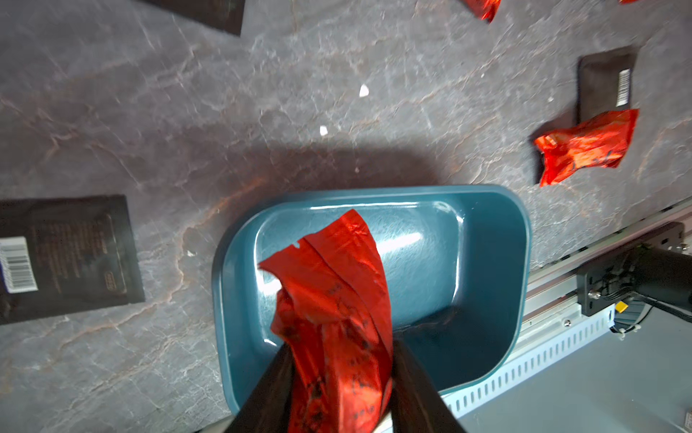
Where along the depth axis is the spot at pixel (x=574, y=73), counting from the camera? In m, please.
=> 0.27 m.
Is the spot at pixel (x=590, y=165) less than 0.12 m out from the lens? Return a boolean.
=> False
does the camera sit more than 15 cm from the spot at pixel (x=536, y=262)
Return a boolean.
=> True
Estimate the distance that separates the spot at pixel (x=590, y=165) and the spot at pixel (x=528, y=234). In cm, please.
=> 13 cm.
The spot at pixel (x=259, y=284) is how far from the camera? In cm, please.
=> 22 cm.
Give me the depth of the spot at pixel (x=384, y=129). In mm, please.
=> 223 mm.
